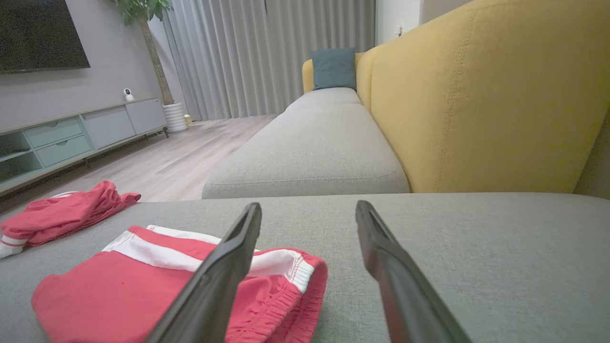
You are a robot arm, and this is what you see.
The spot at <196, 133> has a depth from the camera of 118.6 in.
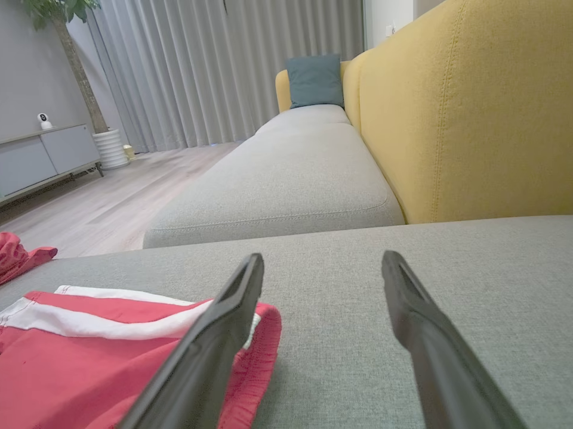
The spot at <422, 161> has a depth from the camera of 19.6 in.
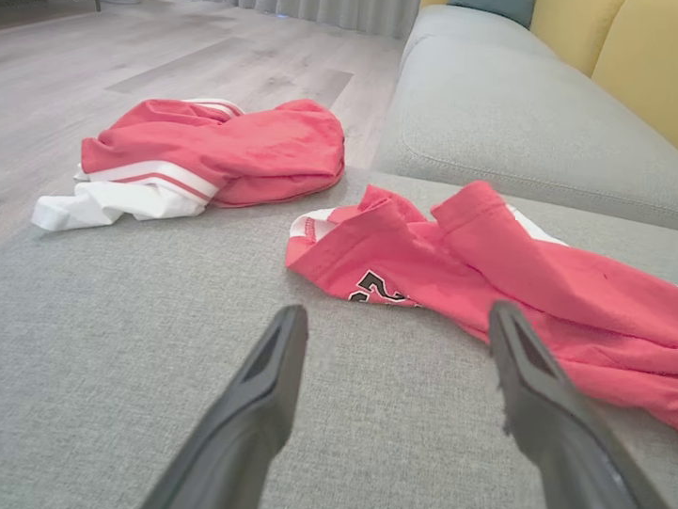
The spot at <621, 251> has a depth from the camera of 14.3 in.
